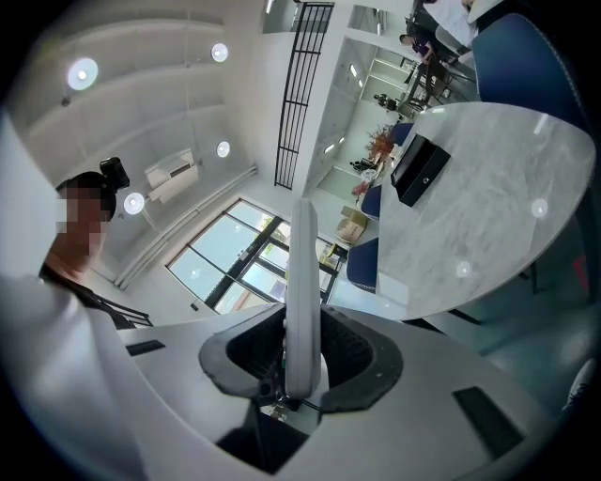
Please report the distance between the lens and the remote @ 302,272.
0.3 feet
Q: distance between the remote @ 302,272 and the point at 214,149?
18.2 feet
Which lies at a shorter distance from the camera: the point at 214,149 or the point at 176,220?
the point at 176,220
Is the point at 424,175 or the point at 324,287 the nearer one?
the point at 424,175
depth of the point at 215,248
12.3 feet
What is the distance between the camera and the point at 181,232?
11.5 feet
